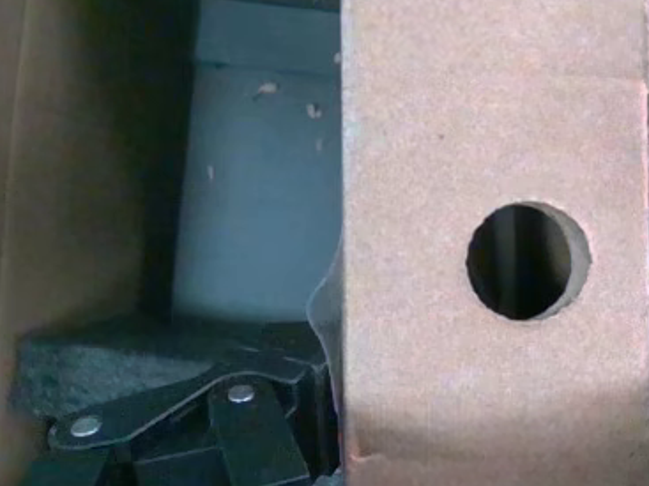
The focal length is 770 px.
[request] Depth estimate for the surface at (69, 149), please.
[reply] About 463 mm from the camera.
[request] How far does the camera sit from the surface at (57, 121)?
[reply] Maybe 450 mm.
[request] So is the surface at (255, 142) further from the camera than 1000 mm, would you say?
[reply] no
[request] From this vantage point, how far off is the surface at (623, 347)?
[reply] 118 mm or so.
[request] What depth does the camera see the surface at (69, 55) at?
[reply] Depth: 457 mm.
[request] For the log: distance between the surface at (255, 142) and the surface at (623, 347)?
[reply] About 425 mm.
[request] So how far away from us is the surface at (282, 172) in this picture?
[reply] Its depth is about 523 mm.
